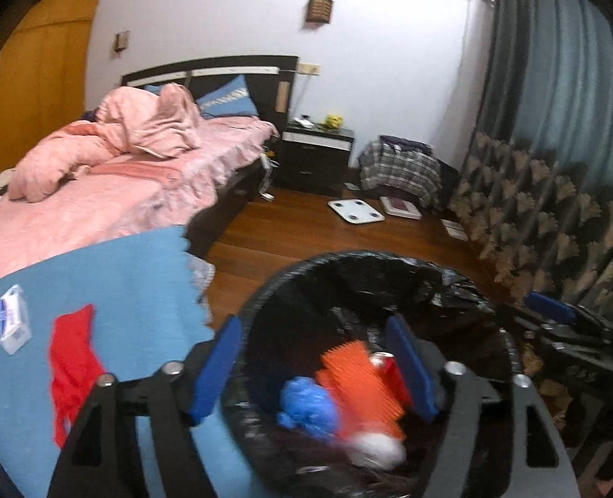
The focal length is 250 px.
Q: camera to pixel (x=376, y=238) distance pls
Use feet. Leave out the unit.
A: 4.7
Q: what depth is pixel (x=389, y=289) at
Use feet. Leave out the unit.
A: 1.2
Q: Looking at this photo, what's the depth of pixel (x=147, y=315) in feet? Leave out the unit.
A: 0.8
Q: Could you estimate how far pixel (x=445, y=155) is from the camera in feet? Leave out the unit.
A: 5.8
